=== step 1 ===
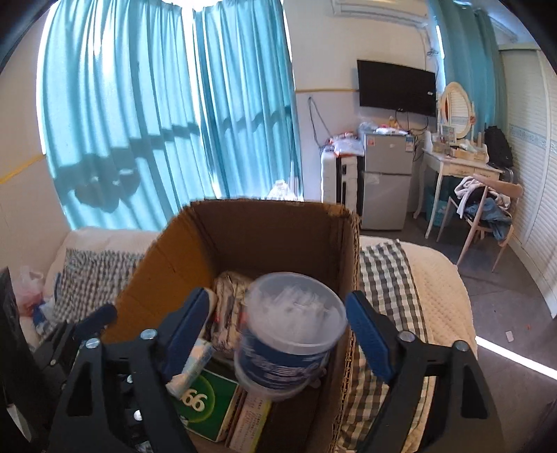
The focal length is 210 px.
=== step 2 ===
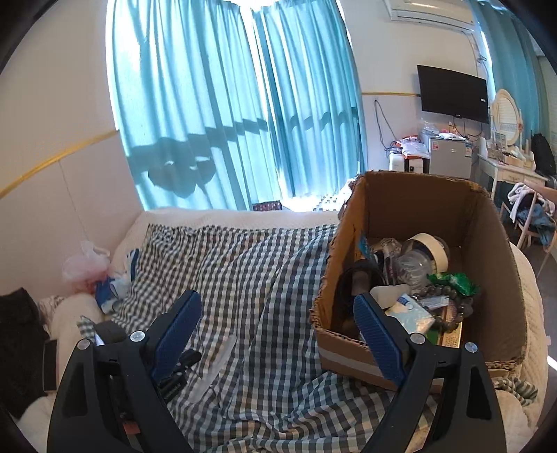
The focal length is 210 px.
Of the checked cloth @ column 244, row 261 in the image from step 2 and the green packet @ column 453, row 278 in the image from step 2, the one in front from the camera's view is the green packet.
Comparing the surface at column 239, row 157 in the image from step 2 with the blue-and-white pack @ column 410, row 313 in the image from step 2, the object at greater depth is the surface at column 239, row 157 in the image from step 2.
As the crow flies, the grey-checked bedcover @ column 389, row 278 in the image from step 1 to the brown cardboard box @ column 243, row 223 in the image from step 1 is 25 cm.
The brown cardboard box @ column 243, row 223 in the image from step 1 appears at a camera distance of 28 cm.
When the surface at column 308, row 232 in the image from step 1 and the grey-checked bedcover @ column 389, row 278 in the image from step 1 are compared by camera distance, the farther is the grey-checked bedcover @ column 389, row 278 in the image from step 1.
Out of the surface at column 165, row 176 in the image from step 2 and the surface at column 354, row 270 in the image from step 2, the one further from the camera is the surface at column 165, row 176 in the image from step 2.
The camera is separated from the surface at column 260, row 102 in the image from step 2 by 183 cm.
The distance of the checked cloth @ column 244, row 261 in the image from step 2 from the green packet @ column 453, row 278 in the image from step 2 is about 41 cm.
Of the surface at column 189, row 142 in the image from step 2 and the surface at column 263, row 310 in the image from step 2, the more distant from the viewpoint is the surface at column 189, row 142 in the image from step 2.
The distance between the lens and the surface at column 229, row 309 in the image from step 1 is 27 cm.
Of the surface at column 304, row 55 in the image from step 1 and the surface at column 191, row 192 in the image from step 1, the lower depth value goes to the surface at column 304, row 55 in the image from step 1.
